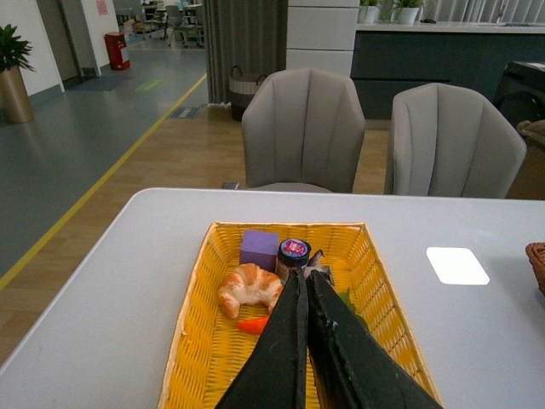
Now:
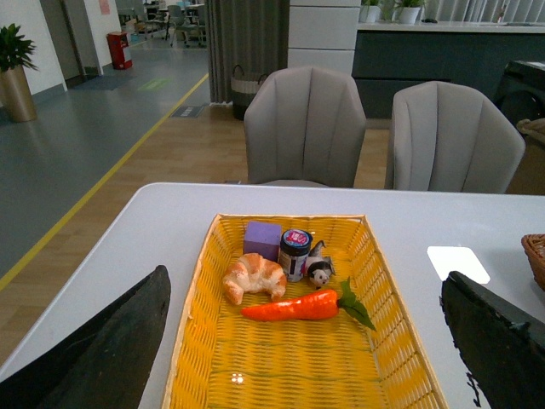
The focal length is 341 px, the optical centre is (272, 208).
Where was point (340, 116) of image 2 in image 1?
[339, 118]
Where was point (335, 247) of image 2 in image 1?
[334, 256]
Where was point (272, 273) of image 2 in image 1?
[269, 285]
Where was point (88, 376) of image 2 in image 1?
on the gripper
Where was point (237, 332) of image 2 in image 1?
[233, 347]
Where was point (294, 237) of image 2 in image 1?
[292, 247]
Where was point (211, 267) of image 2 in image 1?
[206, 279]
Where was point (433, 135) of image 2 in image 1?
[433, 137]
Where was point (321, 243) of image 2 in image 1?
[320, 252]
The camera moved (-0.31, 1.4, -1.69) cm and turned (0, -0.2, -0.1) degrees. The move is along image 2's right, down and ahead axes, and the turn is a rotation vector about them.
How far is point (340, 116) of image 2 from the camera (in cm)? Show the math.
Match in image 1: (339, 118)
Lens distortion: small
Without the rotation = (339, 118) rotated by (0, 0.2, 0.1) degrees = (340, 118)
Parallax in y = 118 - 116 = 2 px, too small to triangulate
Depth ~ 112.5 cm
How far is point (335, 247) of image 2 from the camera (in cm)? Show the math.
Match in image 1: (334, 256)
Lens distortion: small
Without the rotation = (334, 256) rotated by (0, 0.2, 0.1) degrees = (335, 256)
Parallax in y = 256 - 247 = 9 px, too small to triangulate
Depth ~ 62.1 cm
